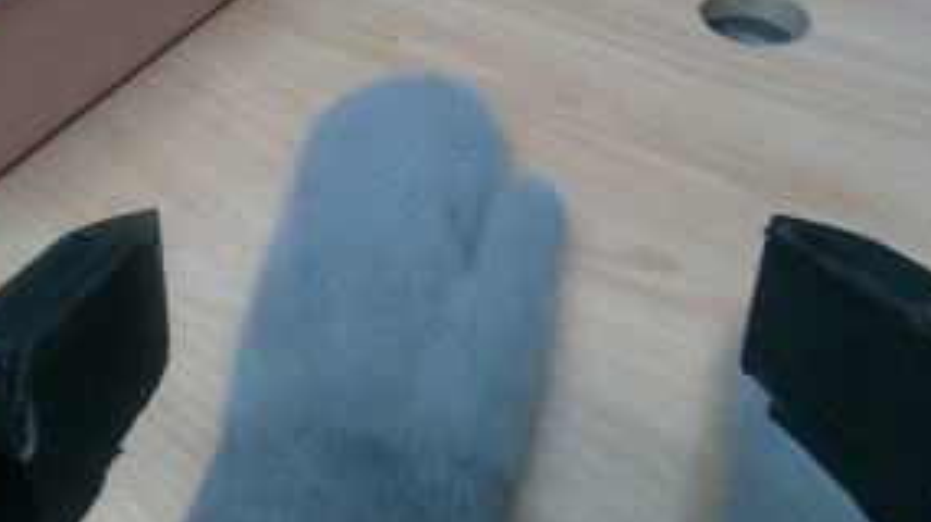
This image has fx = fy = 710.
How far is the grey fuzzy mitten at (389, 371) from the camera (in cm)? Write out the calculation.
Real size ≈ 8.8 cm
Opposite edges: (247, 326), (530, 417)
Apparent size = sqrt((530 - 247)^2 + (417 - 326)^2) = 297 px
Distance = focal length * real size / apparent size = 710 * 8.8 / 297 = 21.0 cm
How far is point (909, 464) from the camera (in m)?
0.067
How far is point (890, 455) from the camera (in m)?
0.069
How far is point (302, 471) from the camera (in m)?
0.181
